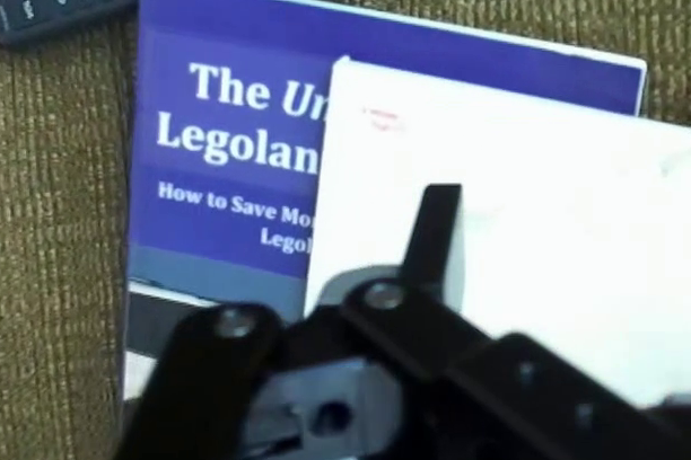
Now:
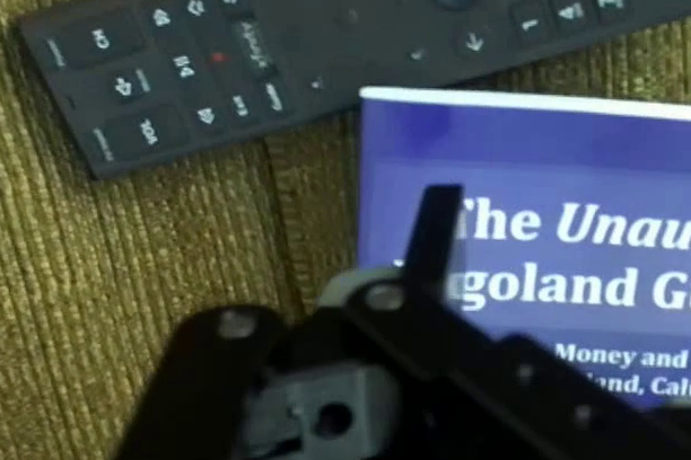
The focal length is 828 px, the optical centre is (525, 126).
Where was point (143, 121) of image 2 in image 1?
[26, 0]
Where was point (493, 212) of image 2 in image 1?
[234, 81]
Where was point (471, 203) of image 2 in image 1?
[215, 73]
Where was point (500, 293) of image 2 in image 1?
[239, 153]
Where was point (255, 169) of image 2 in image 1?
[118, 58]
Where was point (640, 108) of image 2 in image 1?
[348, 9]
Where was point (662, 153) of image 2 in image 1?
[361, 47]
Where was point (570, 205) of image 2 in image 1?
[292, 83]
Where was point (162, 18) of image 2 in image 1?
out of view
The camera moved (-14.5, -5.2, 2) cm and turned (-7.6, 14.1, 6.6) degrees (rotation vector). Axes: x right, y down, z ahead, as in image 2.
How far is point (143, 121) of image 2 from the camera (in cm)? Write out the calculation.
Match in image 1: (26, 0)
Lens distortion: small
With the camera's turn undone = (26, 0) rotated by (7.6, -14.1, -6.6) degrees = (-352, -69)
Parallax in x = -352 − 143 = -495 px
Pixels from centre = -352 − 525 = -877 px
Depth = (focal length × move right − pixels from centre × move ahead) / parallax = (828 × (-14.5) − (-877) × 2) / (-495) = (-12006 − (-1754)) / (-495) = -10252 / (-495) = 20.7 cm
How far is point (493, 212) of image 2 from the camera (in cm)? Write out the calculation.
Match in image 1: (234, 81)
Lens distortion: small
With the camera's turn undone = (234, 81) rotated by (7.6, -14.1, -6.6) degrees = (-40, 8)
Parallax in x = -40 − 493 = -533 px
Pixels from centre = -40 − 525 = -565 px
Depth = (focal length × move right − pixels from centre × move ahead) / parallax = (828 × (-14.5) − (-565) × 2) / (-533) = (-12006 − (-1130)) / (-533) = -10876 / (-533) = 20.4 cm
